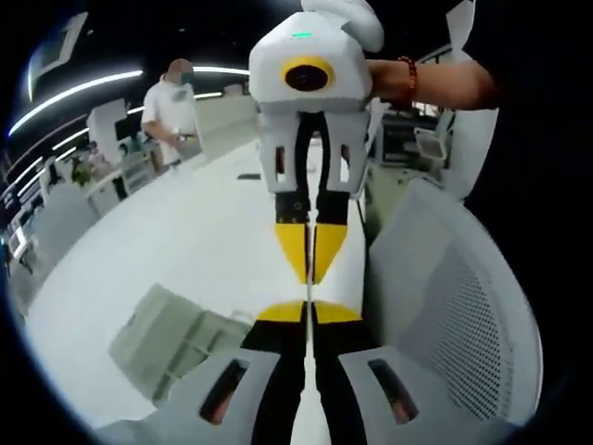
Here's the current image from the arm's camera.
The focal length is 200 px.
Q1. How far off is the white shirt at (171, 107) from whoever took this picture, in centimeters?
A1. ~101.6 centimeters

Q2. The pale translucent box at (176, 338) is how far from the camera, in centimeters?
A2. ~17.7 centimeters

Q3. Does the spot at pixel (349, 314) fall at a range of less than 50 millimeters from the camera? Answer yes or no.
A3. no

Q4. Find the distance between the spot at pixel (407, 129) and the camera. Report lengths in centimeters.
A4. ~217.8 centimeters

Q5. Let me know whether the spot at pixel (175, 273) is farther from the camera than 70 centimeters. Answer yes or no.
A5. no

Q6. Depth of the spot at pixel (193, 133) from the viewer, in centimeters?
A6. ~121.4 centimeters

